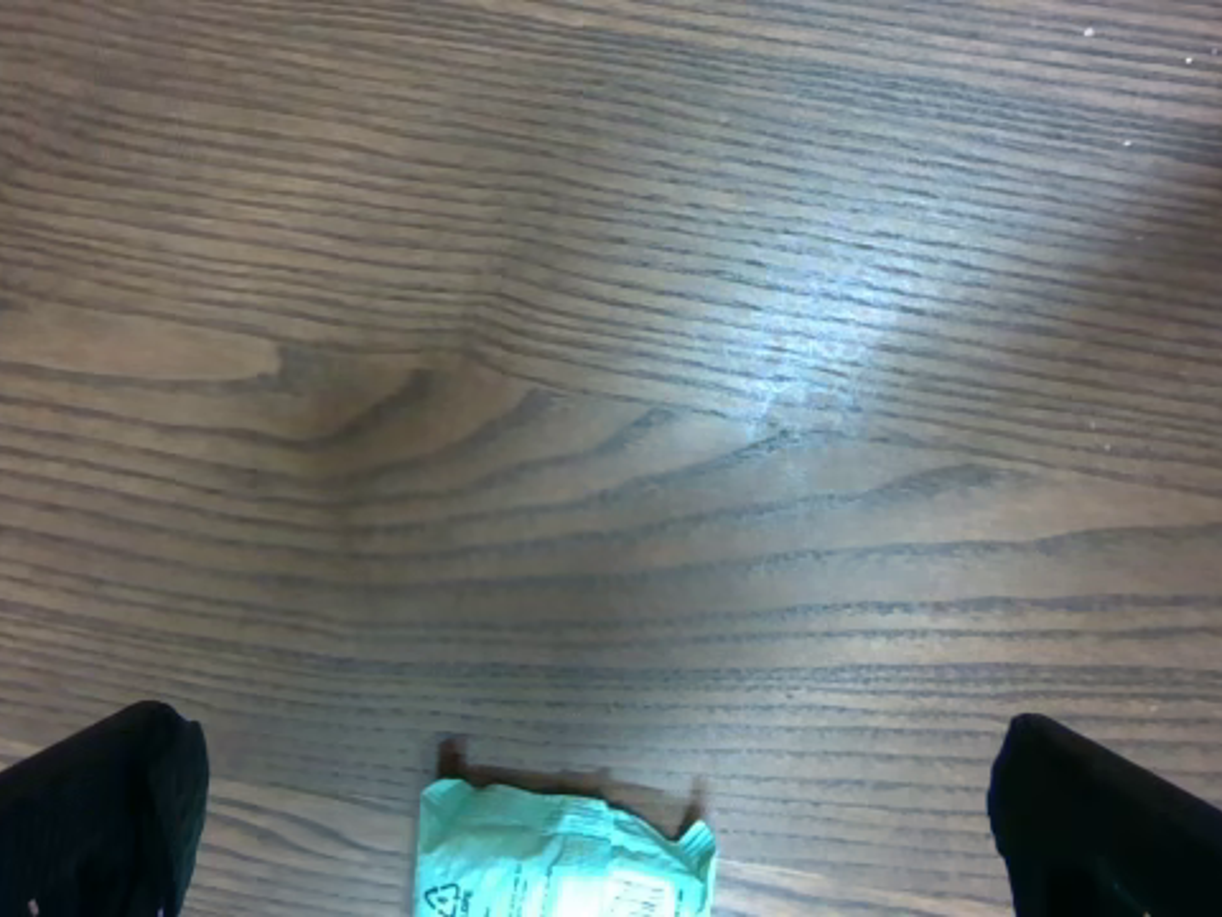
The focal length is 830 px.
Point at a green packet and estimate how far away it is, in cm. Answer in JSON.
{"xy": [528, 854], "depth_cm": 20.9}
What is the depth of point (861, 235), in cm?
20.6
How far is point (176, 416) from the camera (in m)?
0.218
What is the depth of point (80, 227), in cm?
21.3
